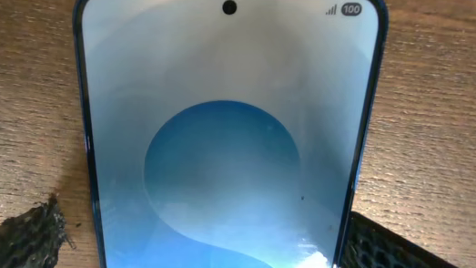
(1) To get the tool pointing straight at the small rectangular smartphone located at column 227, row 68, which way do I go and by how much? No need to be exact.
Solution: right 0.01 m and up 0.05 m
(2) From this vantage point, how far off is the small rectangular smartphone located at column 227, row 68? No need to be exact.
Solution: 0.07 m
